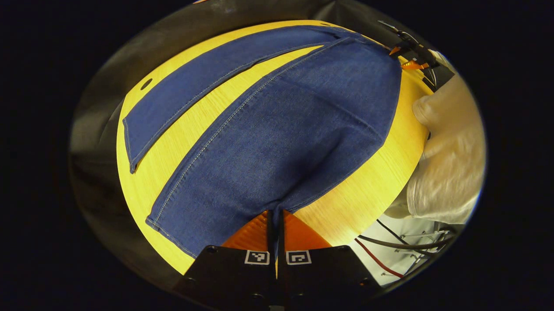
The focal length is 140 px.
### So how far away from us is the table at pixel x=360, y=194 in this picture?
(A) 0.13 m
(B) 0.05 m
(C) 0.08 m
(A) 0.13 m

### i need the depth for the jeans at pixel x=277, y=128
(A) 0.04 m
(B) 0.02 m
(C) 0.08 m
(D) 0.15 m
(D) 0.15 m

### What's the camera's distance to the spot at x=333, y=102?
(A) 0.16 m
(B) 0.24 m
(A) 0.16 m

### Depth reading at the spot at x=352, y=96?
(A) 0.17 m
(B) 0.12 m
(A) 0.17 m

### Taking the spot at x=357, y=134 as the closer one, how much farther is the spot at x=336, y=62?
(A) 0.02 m
(B) 0.04 m
(B) 0.04 m

